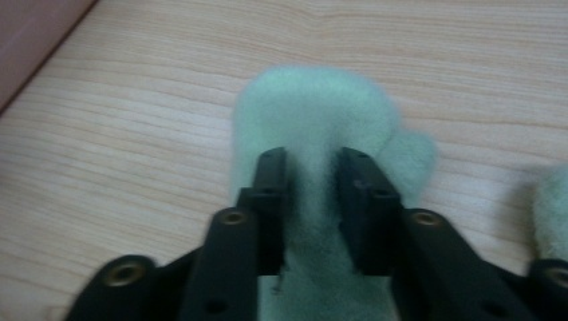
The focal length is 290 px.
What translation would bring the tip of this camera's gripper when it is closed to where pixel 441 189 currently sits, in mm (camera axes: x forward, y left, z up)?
(2, -53, -5)

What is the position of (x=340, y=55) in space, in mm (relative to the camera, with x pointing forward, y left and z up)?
(152, -30, 55)

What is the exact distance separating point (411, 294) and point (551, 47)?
149 mm

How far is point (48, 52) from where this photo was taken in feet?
0.585

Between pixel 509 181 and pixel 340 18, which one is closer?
pixel 509 181

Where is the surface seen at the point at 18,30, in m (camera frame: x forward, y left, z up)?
(0.160, 0.147, 0.072)

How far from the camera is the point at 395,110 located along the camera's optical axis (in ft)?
0.439

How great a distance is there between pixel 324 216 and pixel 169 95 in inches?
4.37

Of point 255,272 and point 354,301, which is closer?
point 255,272

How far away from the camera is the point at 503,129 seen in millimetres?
123

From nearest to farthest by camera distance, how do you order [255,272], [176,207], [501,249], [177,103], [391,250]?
[255,272] < [391,250] < [501,249] < [176,207] < [177,103]

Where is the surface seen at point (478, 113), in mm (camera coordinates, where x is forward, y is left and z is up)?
(128, -86, 21)

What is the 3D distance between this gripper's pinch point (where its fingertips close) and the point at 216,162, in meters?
0.046

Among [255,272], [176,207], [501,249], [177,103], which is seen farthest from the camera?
[177,103]

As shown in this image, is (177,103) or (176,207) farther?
(177,103)

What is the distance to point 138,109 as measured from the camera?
15.4 cm

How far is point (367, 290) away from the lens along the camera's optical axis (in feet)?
0.270

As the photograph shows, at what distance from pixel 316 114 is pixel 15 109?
181mm

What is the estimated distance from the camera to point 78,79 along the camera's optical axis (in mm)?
170

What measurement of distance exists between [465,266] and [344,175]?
4.0 centimetres

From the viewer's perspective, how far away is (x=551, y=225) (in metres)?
0.086

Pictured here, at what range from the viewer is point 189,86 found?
15.6 centimetres

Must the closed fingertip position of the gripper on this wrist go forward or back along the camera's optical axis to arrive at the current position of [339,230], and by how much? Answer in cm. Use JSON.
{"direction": "back", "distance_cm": 2.3}

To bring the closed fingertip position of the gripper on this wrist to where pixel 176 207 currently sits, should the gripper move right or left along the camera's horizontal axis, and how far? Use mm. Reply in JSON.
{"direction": "left", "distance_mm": 56}

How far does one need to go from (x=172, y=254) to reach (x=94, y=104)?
0.100m

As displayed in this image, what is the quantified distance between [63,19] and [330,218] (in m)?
0.206

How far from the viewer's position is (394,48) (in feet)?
0.489
